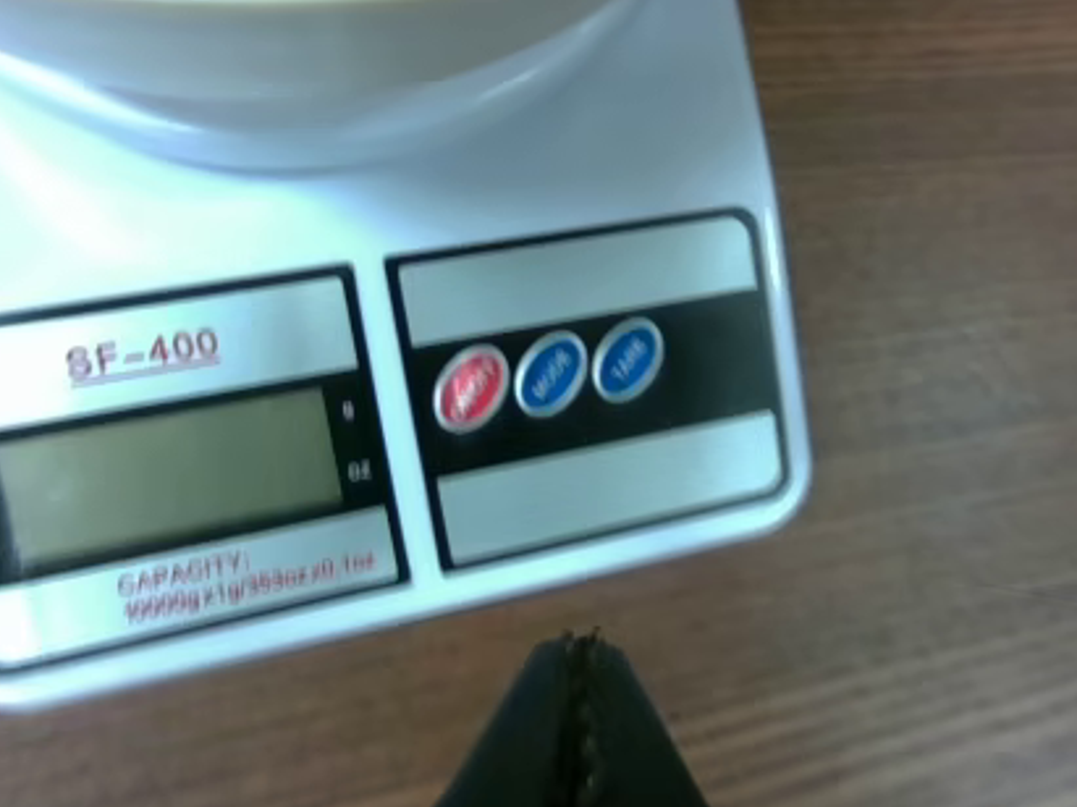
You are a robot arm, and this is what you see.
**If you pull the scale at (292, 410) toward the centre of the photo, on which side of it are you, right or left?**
right

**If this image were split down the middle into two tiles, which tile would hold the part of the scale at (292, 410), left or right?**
left

